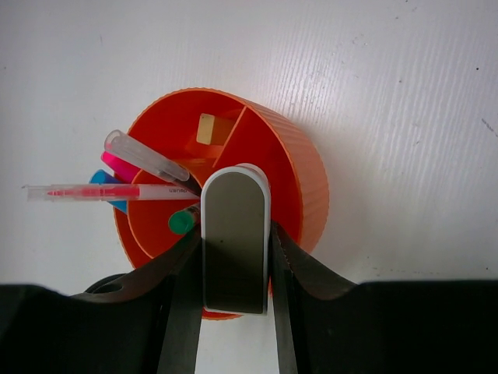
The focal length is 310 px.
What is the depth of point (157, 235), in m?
0.196
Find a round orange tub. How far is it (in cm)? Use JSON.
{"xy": [263, 139], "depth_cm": 21.3}
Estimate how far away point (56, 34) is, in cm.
38.9
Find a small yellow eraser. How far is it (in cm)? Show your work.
Position in the image: (213, 130)
Edge pixels: (212, 144), (217, 117)
Apparent size = sqrt((217 - 212)**2 + (144 - 117)**2) = 27 px
Actual size ~ 2.0 cm
Distance from the camera = focal length * actual size / apparent size = 310 * 2.0 / 27 = 23.0 cm
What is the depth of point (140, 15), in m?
0.324
